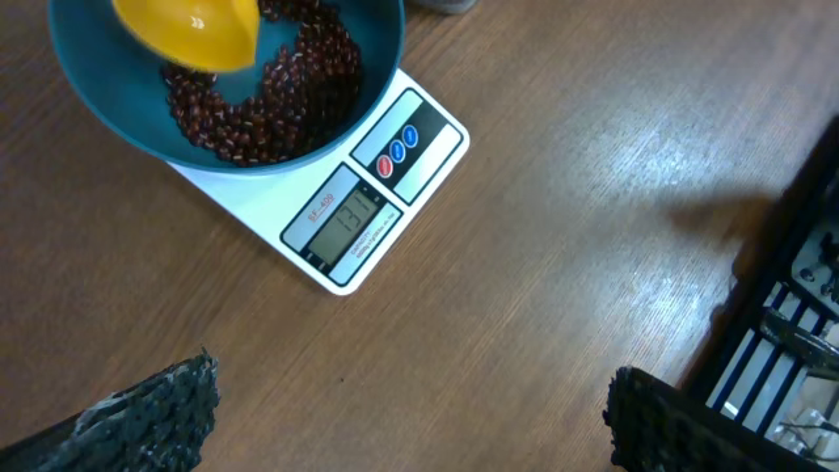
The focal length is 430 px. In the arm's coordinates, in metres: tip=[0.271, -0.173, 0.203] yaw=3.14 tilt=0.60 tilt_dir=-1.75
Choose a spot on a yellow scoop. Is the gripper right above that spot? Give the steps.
Yellow scoop: pixel (199, 32)
Where the gripper would land: (382, 324)
Offset right in the image ≈ -0.100 m
Offset up in the image ≈ 0.151 m
Image right, in the arm's axes = (cos(yaw), sin(yaw)) = (cos(3.14), sin(3.14)) = (-1.000, 0.002)
Image up, in the arm's axes = (-sin(yaw), cos(yaw)) = (-0.002, -1.000)
Move = offset right × image right + offset up × image up = -0.100 × (-1.000, 0.002) + 0.151 × (-0.002, -1.000) = (0.100, -0.151) m
Target = tip + move = (0.271, -0.173) + (0.100, -0.151) = (0.371, -0.324) m
Distance to move = √(0.100² + (-0.151)²) = 0.181 m
Lined up (within 0.02 m)? 0.181 ≥ 0.02, so no
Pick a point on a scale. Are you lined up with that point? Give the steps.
Scale: pixel (331, 210)
Where the gripper would land: (382, 324)
Offset right in the image ≈ -0.038 m
Offset up in the image ≈ 0.077 m
Image right, in the arm's axes = (cos(yaw), sin(yaw)) = (cos(3.14), sin(3.14)) = (-1.000, 0.002)
Image up, in the arm's axes = (-sin(yaw), cos(yaw)) = (-0.002, -1.000)
Move = offset right × image right + offset up × image up = -0.038 × (-1.000, 0.002) + 0.077 × (-0.002, -1.000) = (0.038, -0.077) m
Target = tip + move = (0.271, -0.173) + (0.038, -0.077) = (0.309, -0.250) m
Distance to move = √(0.038² + (-0.077)²) = 0.086 m
Lined up (within 0.02 m)? 0.086 ≥ 0.02, so no
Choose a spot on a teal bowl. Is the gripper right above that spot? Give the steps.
Teal bowl: pixel (112, 67)
Where the gripper would land: (382, 324)
Offset right in the image ≈ -0.153 m
Offset up in the image ≈ 0.141 m
Image right, in the arm's axes = (cos(yaw), sin(yaw)) = (cos(3.14), sin(3.14)) = (-1.000, 0.002)
Image up, in the arm's axes = (-sin(yaw), cos(yaw)) = (-0.002, -1.000)
Move = offset right × image right + offset up × image up = -0.153 × (-1.000, 0.002) + 0.141 × (-0.002, -1.000) = (0.153, -0.141) m
Target = tip + move = (0.271, -0.173) + (0.153, -0.141) = (0.424, -0.314) m
Distance to move = √(0.153² + (-0.141)²) = 0.208 m
Lined up (within 0.02 m)? 0.208 ≥ 0.02, so no
